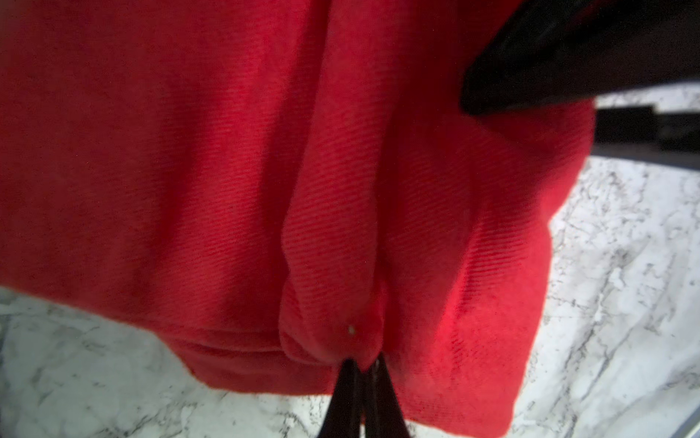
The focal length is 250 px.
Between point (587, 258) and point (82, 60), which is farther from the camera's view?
point (587, 258)

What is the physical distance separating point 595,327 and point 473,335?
79 millimetres

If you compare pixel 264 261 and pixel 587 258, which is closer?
pixel 264 261

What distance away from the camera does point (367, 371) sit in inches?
3.06

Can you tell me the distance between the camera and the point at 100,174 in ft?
0.26

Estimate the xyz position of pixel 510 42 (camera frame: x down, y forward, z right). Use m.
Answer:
(-0.046, 0.068, 0.045)

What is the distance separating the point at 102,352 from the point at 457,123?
0.16 metres

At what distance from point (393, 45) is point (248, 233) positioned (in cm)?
7.0

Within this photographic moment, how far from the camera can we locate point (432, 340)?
0.09 metres

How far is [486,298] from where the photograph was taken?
0.09m

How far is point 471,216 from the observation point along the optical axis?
0.276 ft

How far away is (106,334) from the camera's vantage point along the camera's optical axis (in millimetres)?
104

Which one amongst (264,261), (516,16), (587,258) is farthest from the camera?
(587,258)

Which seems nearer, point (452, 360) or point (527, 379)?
point (452, 360)

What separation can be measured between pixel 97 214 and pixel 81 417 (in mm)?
98

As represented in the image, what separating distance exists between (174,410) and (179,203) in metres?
0.10

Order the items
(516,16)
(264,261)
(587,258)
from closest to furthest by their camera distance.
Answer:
(516,16) → (264,261) → (587,258)

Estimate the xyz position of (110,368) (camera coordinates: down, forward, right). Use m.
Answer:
(0.060, 0.108, -0.102)

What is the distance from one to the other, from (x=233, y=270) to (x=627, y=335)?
0.641 feet

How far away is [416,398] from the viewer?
0.10 metres

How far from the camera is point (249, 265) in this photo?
8.9cm

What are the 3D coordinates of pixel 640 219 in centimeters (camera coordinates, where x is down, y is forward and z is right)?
(0.0, 10.8, 13.3)

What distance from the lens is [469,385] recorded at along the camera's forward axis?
0.338 feet
